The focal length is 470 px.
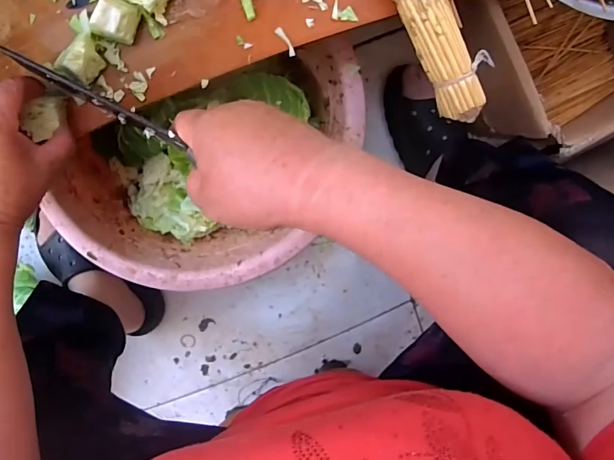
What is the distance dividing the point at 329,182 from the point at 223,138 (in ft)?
0.217

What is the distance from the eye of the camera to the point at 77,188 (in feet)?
1.715

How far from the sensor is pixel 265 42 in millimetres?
370

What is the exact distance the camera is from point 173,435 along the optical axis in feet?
1.235

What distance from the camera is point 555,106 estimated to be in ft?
1.798

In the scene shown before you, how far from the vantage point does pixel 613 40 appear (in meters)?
0.575

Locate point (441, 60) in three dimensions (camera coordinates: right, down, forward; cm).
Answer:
(11.6, -13.9, 36.3)

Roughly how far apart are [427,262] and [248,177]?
0.106 meters

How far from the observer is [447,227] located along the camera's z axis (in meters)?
0.225

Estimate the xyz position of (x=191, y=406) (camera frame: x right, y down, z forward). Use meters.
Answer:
(-0.188, 0.304, 0.739)

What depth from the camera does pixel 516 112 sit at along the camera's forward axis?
51.5cm

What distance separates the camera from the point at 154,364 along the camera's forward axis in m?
0.710

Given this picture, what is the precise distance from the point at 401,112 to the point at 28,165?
0.502 meters

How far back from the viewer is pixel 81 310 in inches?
18.33

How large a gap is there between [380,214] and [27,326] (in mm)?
354

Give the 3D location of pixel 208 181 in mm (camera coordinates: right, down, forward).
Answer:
(-57, -28, 267)
